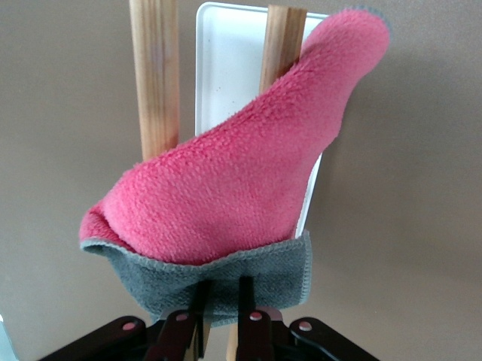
<question>How far vertically does the magenta-pink cloth at pixel (221, 195) sit from the gripper's forward line, in the gripper's own frame, in millimetres? A rough figure will do.</question>
<answer>Looks like 61 millimetres up.</answer>
<question>How long is a straight line from the fingertips to the white tray at pixel (230, 30), in millimetres? A rough figure will do.</question>
<answer>179 millimetres away.</answer>
<question>What's the z-distance of the magenta-pink cloth at pixel (221, 195) from the camera, in millimetres? A rough figure will do.</question>
<answer>Approximately 118 millimetres.</answer>
